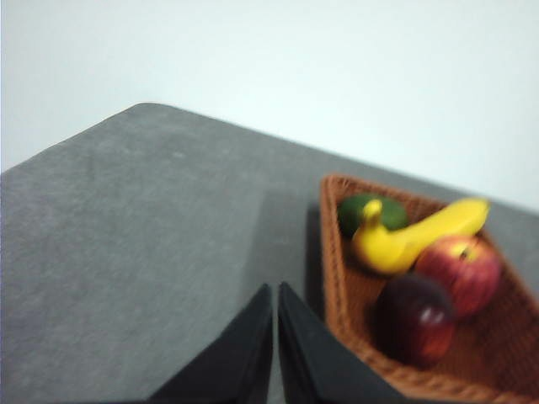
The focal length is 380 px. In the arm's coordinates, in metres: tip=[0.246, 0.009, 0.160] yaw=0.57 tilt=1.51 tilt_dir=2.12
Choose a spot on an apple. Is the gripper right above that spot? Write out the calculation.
Apple: pixel (461, 273)
Spot straight below the gripper: below the picture
Offset right in the picture ≈ 0.180 m
Offset up in the picture ≈ 0.175 m
Picture right, in the arm's axes = (cos(yaw), sin(yaw)) = (cos(0.57), sin(0.57)) = (0.842, 0.540)
Picture up, in the arm's axes = (-sin(yaw), cos(yaw)) = (-0.540, 0.842)
Move = offset right × picture right + offset up × picture up = 0.180 × (0.842, 0.540) + 0.175 × (-0.540, 0.842) = (0.057, 0.245) m
Goal = tip + move = (0.246, 0.009) + (0.057, 0.245) = (0.303, 0.254) m
Distance to move = √(0.057² + 0.245²) = 0.252 m
Lined up (within 0.02 m)? 0.252 ≥ 0.02, so no
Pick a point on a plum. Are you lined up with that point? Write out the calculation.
Plum: pixel (414, 318)
Spot straight below the gripper: below the picture
Offset right in the picture ≈ 0.122 m
Offset up in the picture ≈ 0.118 m
Picture right, in the arm's axes = (cos(yaw), sin(yaw)) = (cos(0.57), sin(0.57)) = (0.842, 0.540)
Picture up, in the arm's axes = (-sin(yaw), cos(yaw)) = (-0.540, 0.842)
Move = offset right × picture right + offset up × picture up = 0.122 × (0.842, 0.540) + 0.118 × (-0.540, 0.842) = (0.039, 0.165) m
Goal = tip + move = (0.246, 0.009) + (0.039, 0.165) = (0.285, 0.174) m
Distance to move = √(0.039² + 0.165²) = 0.170 m
Lined up (within 0.02 m)? 0.170 ≥ 0.02, so no
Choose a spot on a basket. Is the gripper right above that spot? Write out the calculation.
Basket: pixel (337, 279)
Spot straight below the gripper: below the picture
Offset right in the picture ≈ 0.064 m
Offset up in the picture ≈ 0.135 m
Picture right, in the arm's axes = (cos(yaw), sin(yaw)) = (cos(0.57), sin(0.57)) = (0.842, 0.540)
Picture up, in the arm's axes = (-sin(yaw), cos(yaw)) = (-0.540, 0.842)
Move = offset right × picture right + offset up × picture up = 0.064 × (0.842, 0.540) + 0.135 × (-0.540, 0.842) = (-0.019, 0.148) m
Goal = tip + move = (0.246, 0.009) + (-0.019, 0.148) = (0.227, 0.157) m
Distance to move = √((-0.019)² + 0.148²) = 0.149 m
Lined up (within 0.02 m)? 0.149 ≥ 0.02, so no
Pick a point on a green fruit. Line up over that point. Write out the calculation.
Green fruit: pixel (352, 215)
Spot straight below the gripper: below the picture
Offset right in the picture ≈ 0.105 m
Offset up in the picture ≈ 0.276 m
Picture right, in the arm's axes = (cos(yaw), sin(yaw)) = (cos(0.57), sin(0.57)) = (0.842, 0.540)
Picture up, in the arm's axes = (-sin(yaw), cos(yaw)) = (-0.540, 0.842)
Move = offset right × picture right + offset up × picture up = 0.105 × (0.842, 0.540) + 0.276 × (-0.540, 0.842) = (-0.061, 0.289) m
Goal = tip + move = (0.246, 0.009) + (-0.061, 0.289) = (0.185, 0.298) m
Distance to move = √((-0.061)² + 0.289²) = 0.295 m
Lined up before moving (within 0.02 m)? 0.295 ≥ 0.02, so no
